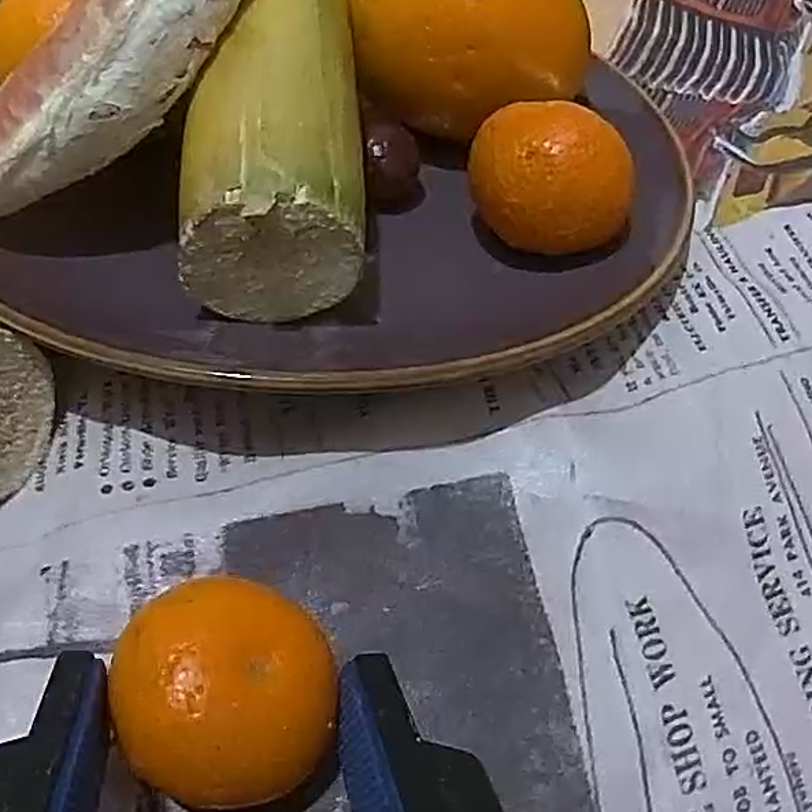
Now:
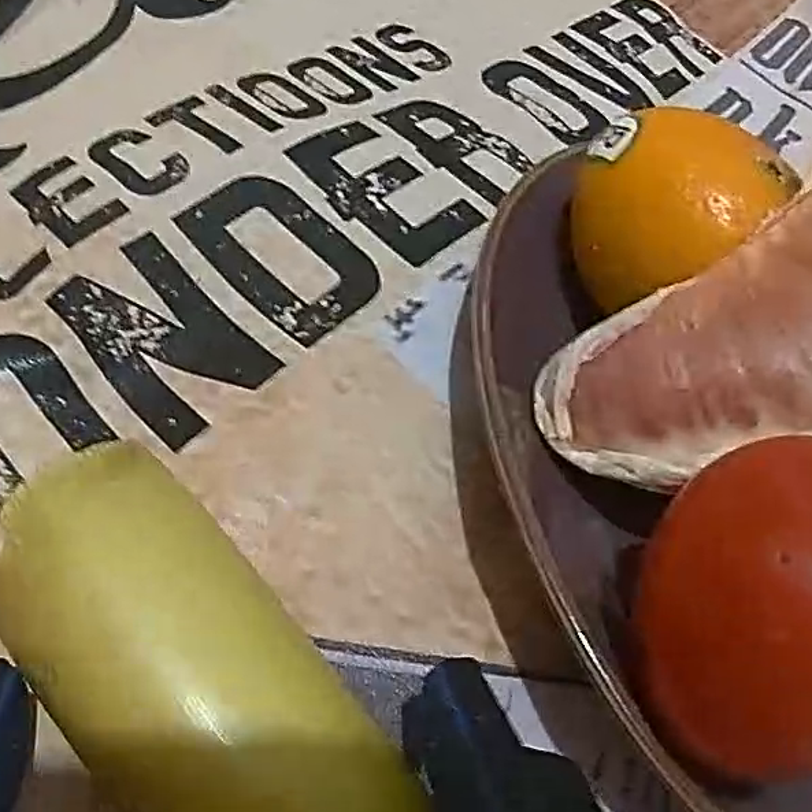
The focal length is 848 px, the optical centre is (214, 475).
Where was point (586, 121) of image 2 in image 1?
hidden
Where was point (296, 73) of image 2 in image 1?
out of view
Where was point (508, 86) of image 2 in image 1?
hidden
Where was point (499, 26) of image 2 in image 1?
hidden
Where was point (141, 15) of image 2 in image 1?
out of view
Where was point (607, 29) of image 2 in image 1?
out of view
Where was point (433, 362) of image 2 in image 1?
out of view
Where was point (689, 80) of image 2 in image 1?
out of view
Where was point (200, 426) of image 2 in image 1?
out of view
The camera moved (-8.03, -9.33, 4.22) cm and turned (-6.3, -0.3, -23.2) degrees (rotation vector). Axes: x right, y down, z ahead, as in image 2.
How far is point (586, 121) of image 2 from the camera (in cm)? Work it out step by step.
In image 1: hidden, so can't triangulate
Depth: about 21.1 cm
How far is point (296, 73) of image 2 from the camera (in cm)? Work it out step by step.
In image 1: out of view, so can't triangulate
Depth: about 20.2 cm
